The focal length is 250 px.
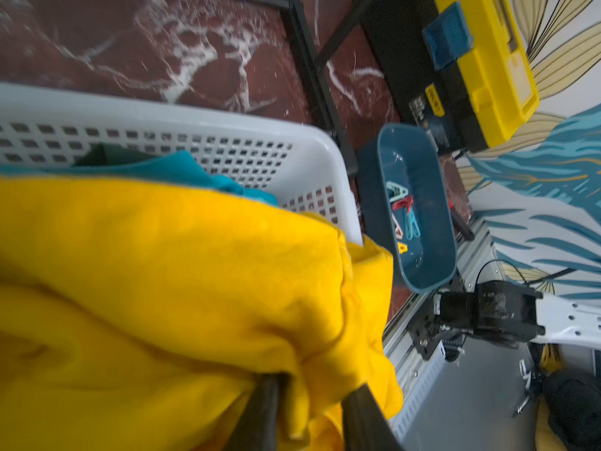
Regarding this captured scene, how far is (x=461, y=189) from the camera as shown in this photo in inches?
24.03

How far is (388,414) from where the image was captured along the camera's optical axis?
0.472ft

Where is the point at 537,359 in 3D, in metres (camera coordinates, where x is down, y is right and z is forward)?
(0.344, 0.649, 0.663)

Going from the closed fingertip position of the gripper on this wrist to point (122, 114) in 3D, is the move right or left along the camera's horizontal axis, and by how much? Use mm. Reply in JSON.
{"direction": "left", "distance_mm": 116}

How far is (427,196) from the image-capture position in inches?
18.13

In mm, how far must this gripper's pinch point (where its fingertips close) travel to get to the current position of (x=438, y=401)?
489

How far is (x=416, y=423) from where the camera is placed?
1.330ft

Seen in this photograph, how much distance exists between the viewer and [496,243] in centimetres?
65.5

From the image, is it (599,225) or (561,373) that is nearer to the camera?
(599,225)

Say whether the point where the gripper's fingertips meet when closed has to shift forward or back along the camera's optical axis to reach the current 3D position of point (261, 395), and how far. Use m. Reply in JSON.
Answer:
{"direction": "back", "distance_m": 0.020}

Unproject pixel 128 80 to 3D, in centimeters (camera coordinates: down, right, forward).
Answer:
(-13.7, -17.4, 26.3)

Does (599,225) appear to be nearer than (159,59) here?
No

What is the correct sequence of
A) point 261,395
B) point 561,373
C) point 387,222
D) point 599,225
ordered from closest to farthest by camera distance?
point 261,395, point 387,222, point 599,225, point 561,373

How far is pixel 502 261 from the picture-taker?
0.66m

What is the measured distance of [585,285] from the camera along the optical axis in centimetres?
54.8

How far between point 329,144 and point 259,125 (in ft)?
0.24

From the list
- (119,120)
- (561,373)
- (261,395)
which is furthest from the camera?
(561,373)

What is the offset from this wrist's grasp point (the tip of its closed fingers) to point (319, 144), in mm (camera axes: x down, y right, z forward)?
(-125, 15, 154)

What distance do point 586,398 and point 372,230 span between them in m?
0.65

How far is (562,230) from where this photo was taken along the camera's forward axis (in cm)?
53.8

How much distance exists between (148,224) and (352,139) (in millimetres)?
395

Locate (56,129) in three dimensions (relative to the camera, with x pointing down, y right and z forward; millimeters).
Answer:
(-53, -144, 155)

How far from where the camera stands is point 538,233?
1.889ft

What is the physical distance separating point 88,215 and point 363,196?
35.8cm

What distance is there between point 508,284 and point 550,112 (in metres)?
0.36

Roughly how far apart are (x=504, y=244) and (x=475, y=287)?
0.33m

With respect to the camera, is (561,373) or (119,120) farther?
(561,373)
